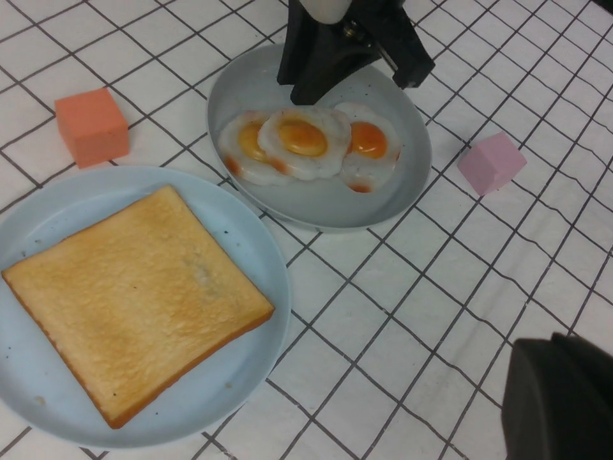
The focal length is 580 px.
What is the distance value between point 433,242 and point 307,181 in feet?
0.373

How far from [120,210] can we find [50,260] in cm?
5.5

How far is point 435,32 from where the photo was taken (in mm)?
606

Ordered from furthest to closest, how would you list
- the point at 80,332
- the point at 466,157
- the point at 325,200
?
the point at 466,157 > the point at 325,200 > the point at 80,332

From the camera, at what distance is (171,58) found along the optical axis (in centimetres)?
49.5

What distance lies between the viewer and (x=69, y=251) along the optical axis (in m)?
0.366

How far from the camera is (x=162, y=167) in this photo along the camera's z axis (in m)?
0.409

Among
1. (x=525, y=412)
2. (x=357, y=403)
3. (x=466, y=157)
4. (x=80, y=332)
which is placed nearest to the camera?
(x=525, y=412)

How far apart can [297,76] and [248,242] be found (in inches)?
4.91

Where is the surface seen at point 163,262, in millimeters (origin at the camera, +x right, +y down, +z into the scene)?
(-92, 21, 377)

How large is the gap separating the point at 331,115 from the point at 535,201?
0.660 feet

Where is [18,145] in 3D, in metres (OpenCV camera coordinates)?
(-0.202, -0.059, 0.416)

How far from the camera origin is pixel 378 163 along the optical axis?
1.584 ft

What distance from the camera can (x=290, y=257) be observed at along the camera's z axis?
42.2 cm

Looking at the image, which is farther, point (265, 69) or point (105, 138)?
point (265, 69)

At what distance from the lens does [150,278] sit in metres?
0.369

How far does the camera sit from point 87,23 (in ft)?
1.612

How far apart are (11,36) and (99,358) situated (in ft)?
0.928

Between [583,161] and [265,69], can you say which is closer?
[265,69]

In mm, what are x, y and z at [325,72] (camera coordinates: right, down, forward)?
(13, -108, 399)

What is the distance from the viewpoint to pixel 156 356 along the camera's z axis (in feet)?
1.133

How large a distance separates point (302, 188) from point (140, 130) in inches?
5.19

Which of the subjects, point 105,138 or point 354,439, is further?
point 105,138
